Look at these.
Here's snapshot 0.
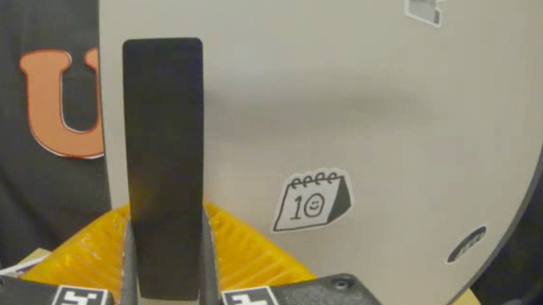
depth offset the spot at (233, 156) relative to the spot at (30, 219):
-0.587 m
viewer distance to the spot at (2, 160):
0.670 m
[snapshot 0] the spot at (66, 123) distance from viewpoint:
0.674 m
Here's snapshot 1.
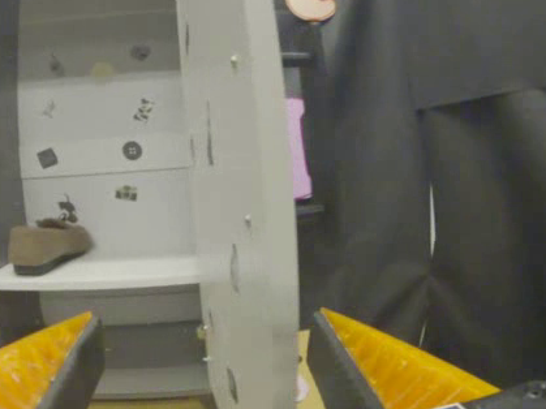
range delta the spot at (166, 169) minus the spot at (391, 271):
-0.277 m
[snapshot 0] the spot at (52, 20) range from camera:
0.581 m
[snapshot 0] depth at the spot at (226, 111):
0.147 m
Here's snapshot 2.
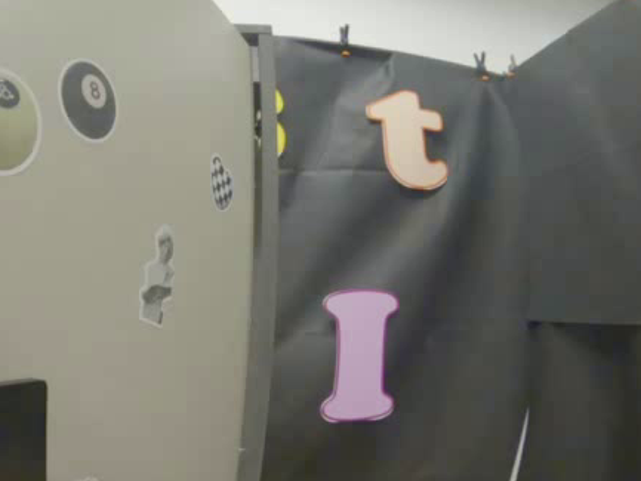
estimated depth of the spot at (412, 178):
1.076 m
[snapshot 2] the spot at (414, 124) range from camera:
1.111 m
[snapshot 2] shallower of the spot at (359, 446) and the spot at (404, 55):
The spot at (359, 446)
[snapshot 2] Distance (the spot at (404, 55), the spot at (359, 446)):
1.060 m
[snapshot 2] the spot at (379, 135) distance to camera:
1.087 m
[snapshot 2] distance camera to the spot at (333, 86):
1.103 m
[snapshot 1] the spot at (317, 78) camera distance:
0.567 m
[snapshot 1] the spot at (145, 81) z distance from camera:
0.336 m
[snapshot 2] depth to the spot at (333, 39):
1.214 m
